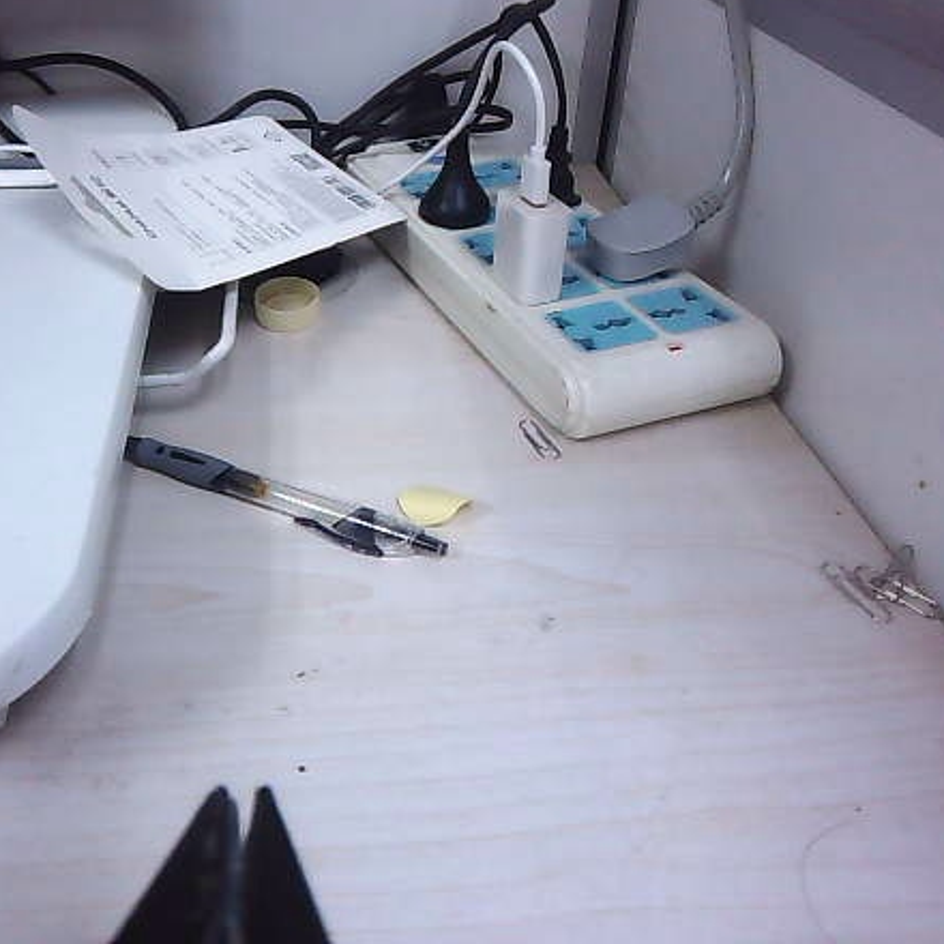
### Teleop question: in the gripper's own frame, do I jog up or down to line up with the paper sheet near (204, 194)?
down

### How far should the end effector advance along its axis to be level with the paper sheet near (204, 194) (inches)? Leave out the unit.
14.4

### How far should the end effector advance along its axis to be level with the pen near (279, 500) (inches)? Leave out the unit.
9.1

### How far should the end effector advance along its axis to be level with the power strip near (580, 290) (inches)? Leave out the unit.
13.4

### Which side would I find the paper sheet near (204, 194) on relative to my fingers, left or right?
left

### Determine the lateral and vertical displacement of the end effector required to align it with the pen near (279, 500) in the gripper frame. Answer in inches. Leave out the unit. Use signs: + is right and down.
-0.6, +5.2

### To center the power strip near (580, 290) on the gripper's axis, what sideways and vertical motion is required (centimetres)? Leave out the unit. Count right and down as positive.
+11.1, +9.4

